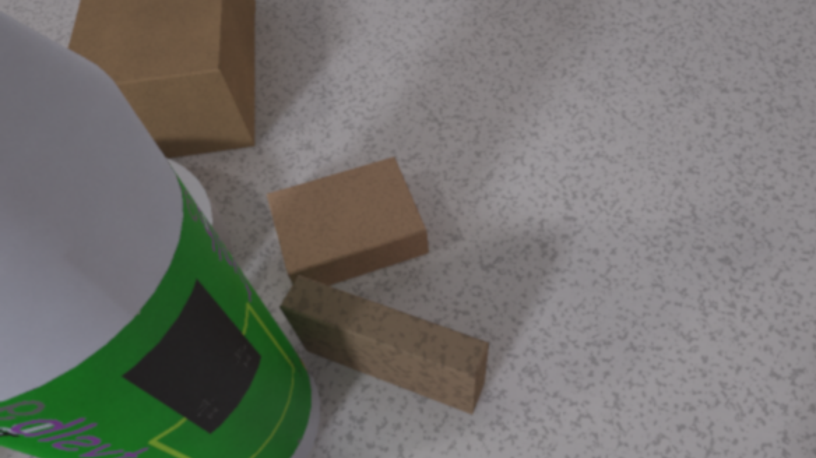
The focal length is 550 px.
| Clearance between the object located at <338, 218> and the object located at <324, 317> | 0.7 inches |
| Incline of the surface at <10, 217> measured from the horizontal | 63° |
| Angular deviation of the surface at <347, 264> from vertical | 1° |
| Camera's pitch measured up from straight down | 35° |
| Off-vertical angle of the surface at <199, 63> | 90° |
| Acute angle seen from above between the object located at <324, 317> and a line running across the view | 24° |
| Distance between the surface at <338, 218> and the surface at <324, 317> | 2.6 inches |
